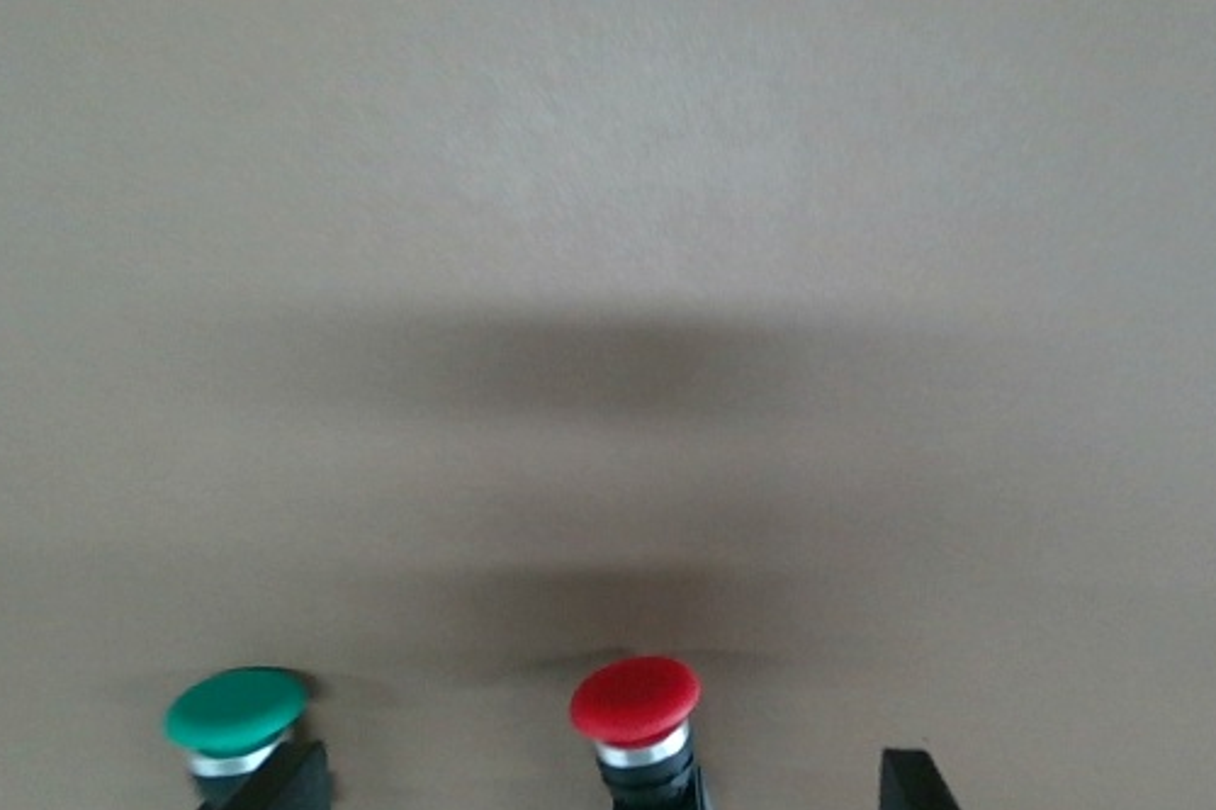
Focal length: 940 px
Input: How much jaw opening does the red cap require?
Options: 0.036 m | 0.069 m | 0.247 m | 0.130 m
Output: 0.036 m
